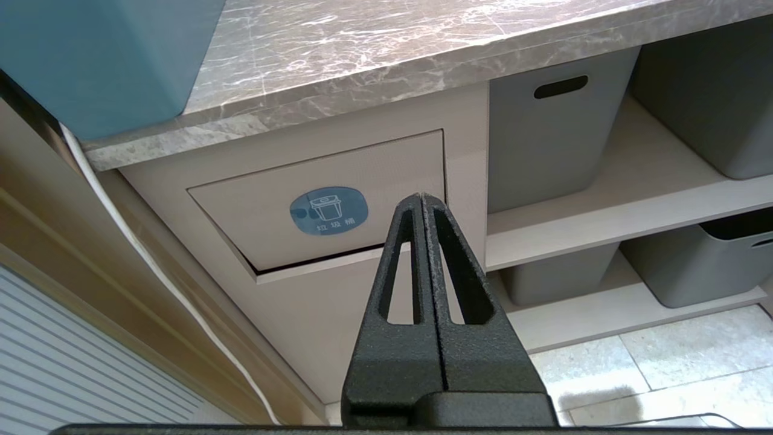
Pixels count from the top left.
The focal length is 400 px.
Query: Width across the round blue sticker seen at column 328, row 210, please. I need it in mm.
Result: It measures about 99 millimeters.
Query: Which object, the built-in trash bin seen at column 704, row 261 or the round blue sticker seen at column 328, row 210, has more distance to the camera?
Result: The built-in trash bin, by depth.
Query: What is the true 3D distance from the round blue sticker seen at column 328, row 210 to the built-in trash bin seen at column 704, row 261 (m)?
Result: I get 0.81 meters.
